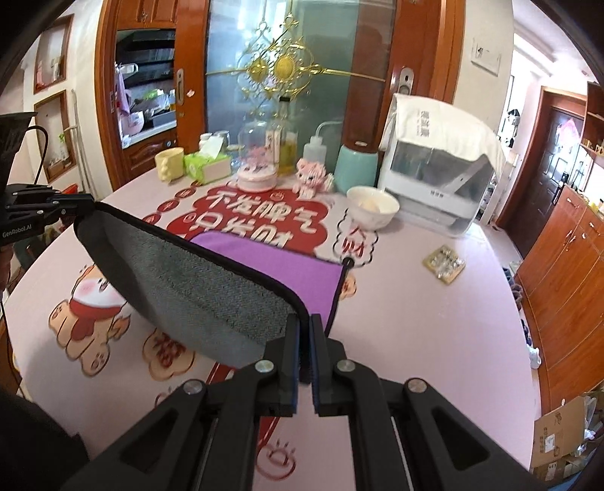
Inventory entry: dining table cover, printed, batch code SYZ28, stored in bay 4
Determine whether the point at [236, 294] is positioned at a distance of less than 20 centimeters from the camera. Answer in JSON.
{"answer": true}

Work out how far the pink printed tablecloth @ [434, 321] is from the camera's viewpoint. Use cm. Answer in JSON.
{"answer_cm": 31.6}

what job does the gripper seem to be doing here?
It seems to be folding or unfolding a purple and grey cloth or mat on the table.

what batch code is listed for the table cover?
The batch code listed is SYZ28.

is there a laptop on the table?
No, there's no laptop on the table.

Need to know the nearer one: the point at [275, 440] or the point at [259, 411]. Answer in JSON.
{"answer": "point at [259, 411]"}

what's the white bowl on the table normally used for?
Holding food

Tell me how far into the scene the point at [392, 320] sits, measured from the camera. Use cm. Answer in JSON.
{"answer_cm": 31.6}

